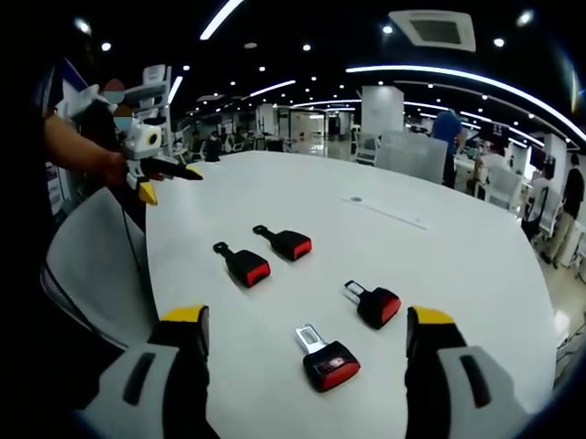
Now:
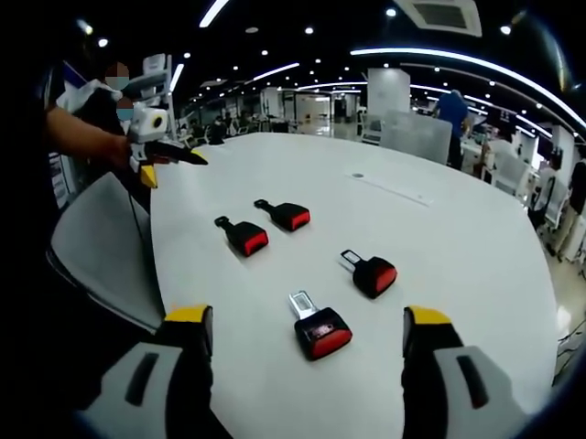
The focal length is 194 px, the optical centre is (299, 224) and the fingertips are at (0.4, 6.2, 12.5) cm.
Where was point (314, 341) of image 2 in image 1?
[324, 375]
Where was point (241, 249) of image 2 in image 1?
[242, 279]
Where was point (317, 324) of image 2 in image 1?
[326, 358]
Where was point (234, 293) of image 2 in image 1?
[238, 325]
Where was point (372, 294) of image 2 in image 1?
[377, 325]
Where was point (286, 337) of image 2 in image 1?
[294, 371]
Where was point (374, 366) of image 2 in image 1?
[381, 394]
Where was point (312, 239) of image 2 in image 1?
[314, 268]
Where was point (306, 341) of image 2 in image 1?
[316, 375]
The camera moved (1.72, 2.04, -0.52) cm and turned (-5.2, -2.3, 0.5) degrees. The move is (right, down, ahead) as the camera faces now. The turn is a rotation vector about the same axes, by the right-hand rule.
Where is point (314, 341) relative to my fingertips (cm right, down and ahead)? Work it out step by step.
In image 1: (324, 375)
Lens distortion: too large to triangulate
Depth ≈ 16.0 cm
Right of the camera ≈ 1.4 cm
Down from the camera ≈ 11.2 cm
Offset = (right, down, depth) − fingertips = (1.4, 11.2, 16.0) − (0.4, 6.2, 12.5) = (1.0, 5.0, 3.5) cm
Would the fingertips close on that exact spot? no
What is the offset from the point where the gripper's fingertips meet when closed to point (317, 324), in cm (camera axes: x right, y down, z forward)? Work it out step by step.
In image 1: (326, 358)
Lens distortion: too large to triangulate
Depth ≈ 17.7 cm
Right of the camera ≈ 1.8 cm
Down from the camera ≈ 10.1 cm
Offset = (right, down, depth) − fingertips = (1.8, 10.1, 17.7) − (0.4, 6.2, 12.5) = (1.4, 3.9, 5.2) cm
Would the fingertips close on that exact spot? no
